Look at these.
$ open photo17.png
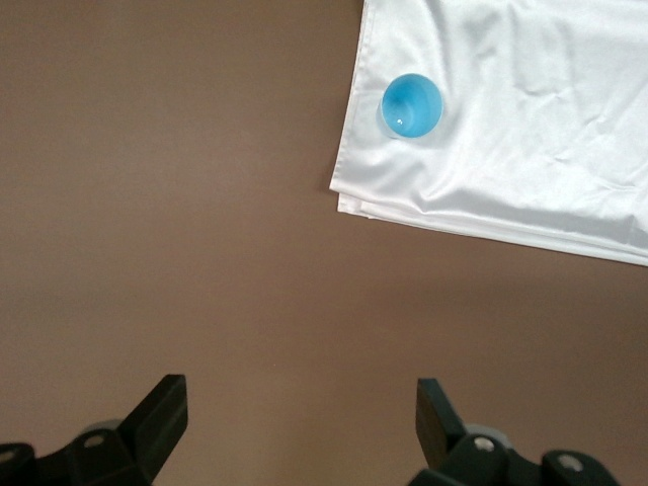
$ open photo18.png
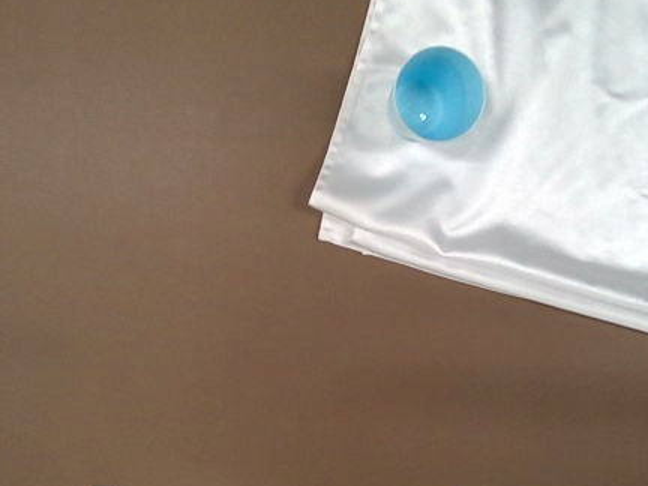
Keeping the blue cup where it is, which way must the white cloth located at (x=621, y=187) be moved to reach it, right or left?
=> left
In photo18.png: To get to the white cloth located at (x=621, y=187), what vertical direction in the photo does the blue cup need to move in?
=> down
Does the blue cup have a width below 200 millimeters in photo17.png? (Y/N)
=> Y
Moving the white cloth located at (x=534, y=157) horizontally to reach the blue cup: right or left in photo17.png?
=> left
